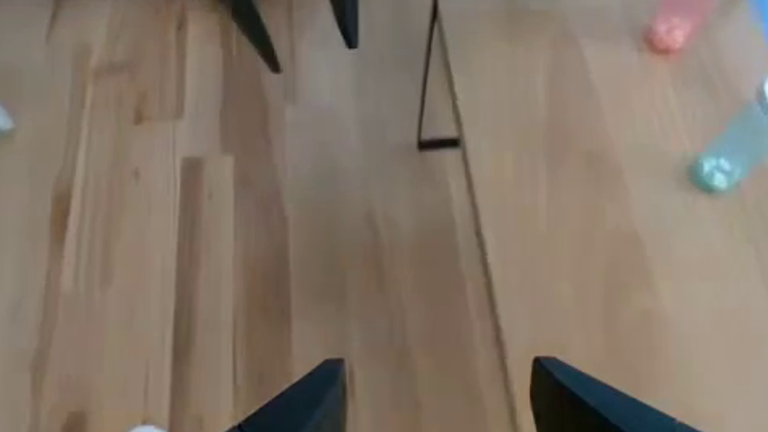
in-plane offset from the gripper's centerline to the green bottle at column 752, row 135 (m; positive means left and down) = (-0.150, -0.038)
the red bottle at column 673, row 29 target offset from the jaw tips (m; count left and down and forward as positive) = (-0.146, -0.090, 0.234)
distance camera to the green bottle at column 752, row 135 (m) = 0.235
